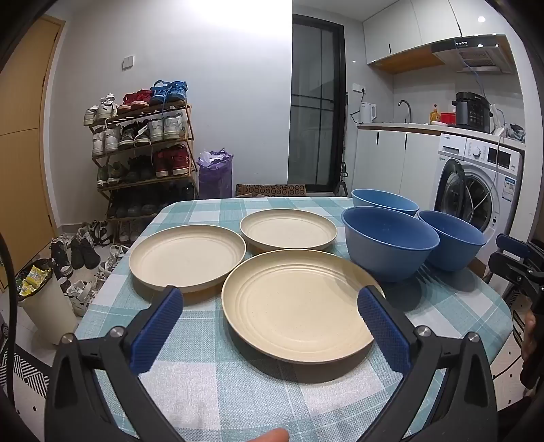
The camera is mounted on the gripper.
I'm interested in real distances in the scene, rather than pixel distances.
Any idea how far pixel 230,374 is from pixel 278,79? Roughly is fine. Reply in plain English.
Going straight from pixel 230,374 to pixel 278,79 covers 150 centimetres.

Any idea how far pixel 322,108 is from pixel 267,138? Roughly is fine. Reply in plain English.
Going straight from pixel 322,108 to pixel 267,138 covers 102 centimetres.

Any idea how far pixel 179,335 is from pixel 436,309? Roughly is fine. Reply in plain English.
Going straight from pixel 179,335 to pixel 436,309 covers 34 centimetres.

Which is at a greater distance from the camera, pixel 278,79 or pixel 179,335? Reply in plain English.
Of pixel 278,79 and pixel 179,335, the camera is farther from pixel 278,79.

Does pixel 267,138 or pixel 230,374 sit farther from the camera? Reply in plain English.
Of pixel 267,138 and pixel 230,374, the camera is farther from pixel 267,138.

